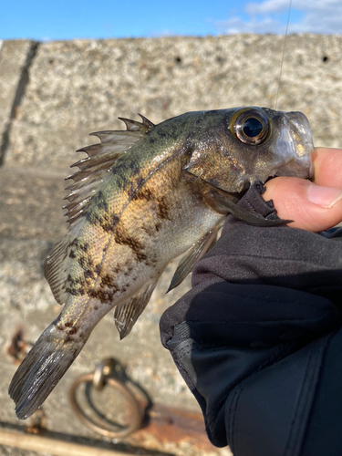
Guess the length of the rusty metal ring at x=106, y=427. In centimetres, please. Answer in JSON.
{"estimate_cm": 11.5}

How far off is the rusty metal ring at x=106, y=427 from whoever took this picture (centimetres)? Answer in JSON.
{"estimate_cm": 73.6}

